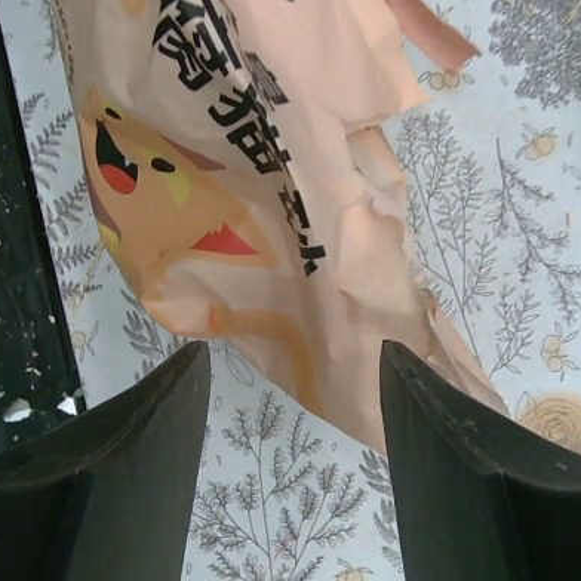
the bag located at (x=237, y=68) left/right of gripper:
left
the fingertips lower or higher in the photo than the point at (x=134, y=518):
higher
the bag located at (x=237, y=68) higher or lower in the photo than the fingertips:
higher
